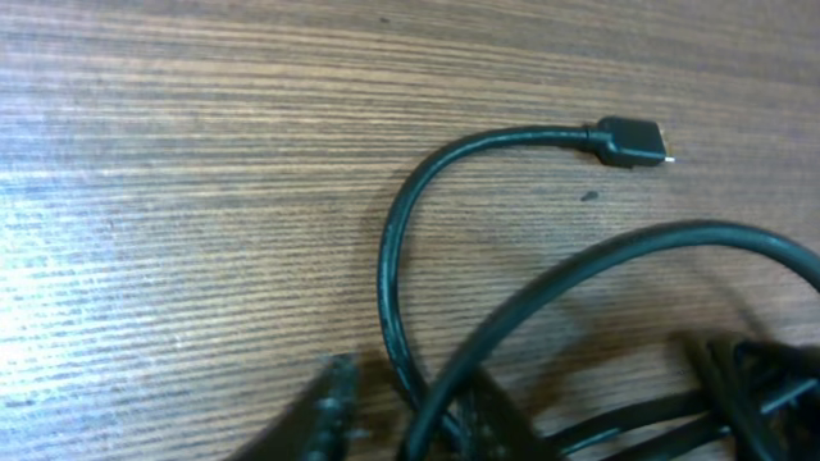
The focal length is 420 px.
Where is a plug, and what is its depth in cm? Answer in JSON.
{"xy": [628, 138], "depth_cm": 13.6}
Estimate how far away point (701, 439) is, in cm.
10.9
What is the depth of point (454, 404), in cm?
10.7
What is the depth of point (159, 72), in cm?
10.7
